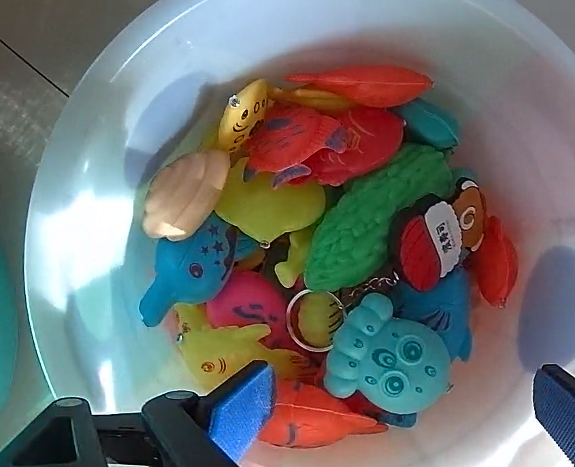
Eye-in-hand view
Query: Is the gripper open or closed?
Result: The gripper is open.
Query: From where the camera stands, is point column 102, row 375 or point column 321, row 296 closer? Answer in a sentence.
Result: Point column 102, row 375 is in front.
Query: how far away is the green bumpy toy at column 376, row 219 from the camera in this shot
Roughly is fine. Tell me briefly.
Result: Maybe 17 centimeters.
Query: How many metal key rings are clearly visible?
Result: There is one metal key ring clearly visible.
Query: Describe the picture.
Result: A pale round tub holds a pile of small colorful rubbery toys, many shaped like sea animals, with parts of a dark gripper at the bottom and right edges.
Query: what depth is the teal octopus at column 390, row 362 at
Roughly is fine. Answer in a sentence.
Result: Its depth is about 17 centimeters.
